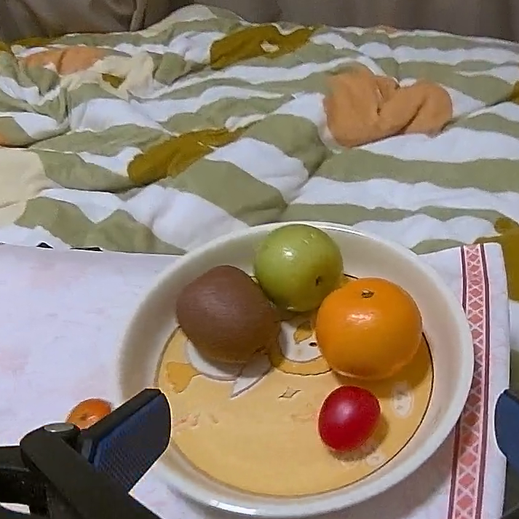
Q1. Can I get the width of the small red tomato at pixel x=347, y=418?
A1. 2.9 centimeters.

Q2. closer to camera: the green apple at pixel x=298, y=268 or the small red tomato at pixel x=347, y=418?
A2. The small red tomato.

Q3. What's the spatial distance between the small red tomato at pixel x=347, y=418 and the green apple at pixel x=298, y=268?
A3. 9.6 centimeters.

